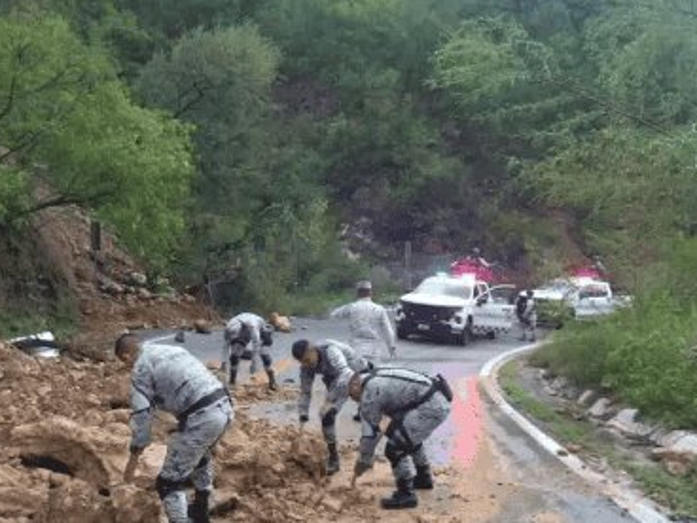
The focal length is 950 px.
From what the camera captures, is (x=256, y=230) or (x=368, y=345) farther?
(x=256, y=230)

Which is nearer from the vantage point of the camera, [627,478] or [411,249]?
[627,478]

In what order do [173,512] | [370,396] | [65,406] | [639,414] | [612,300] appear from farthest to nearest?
[612,300] → [639,414] → [65,406] → [370,396] → [173,512]

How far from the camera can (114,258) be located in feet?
111

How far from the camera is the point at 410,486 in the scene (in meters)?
8.03

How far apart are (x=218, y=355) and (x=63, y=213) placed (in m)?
10.8

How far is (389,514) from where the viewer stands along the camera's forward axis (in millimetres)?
7665

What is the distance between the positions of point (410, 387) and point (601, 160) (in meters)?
11.7

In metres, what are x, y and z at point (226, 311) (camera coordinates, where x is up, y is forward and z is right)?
(-1.69, 31.69, -4.13)

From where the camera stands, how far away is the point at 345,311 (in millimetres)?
11684

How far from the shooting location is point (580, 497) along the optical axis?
28.1 feet

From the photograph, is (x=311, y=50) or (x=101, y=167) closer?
(x=101, y=167)

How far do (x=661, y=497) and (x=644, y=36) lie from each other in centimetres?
846

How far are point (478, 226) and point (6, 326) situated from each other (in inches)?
1207

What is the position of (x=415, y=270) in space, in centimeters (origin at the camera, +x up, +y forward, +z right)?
(-42, 4573, 319)

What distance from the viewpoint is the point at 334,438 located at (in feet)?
30.6

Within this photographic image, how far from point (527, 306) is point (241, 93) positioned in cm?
1259

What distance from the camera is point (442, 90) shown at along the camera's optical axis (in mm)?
49193

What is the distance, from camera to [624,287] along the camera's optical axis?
18.8 meters

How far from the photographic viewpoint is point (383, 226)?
47.3m

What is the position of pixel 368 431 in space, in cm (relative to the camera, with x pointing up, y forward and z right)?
(-149, 831, 17)

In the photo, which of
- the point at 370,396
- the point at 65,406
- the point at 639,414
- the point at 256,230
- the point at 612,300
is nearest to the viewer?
the point at 370,396

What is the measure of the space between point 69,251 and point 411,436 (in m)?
24.7
